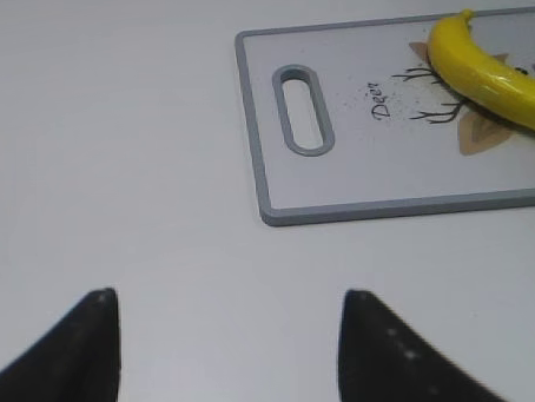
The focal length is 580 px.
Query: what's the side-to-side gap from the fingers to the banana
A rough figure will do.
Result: Right 22 centimetres
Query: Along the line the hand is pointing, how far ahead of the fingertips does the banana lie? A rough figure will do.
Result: 33 centimetres
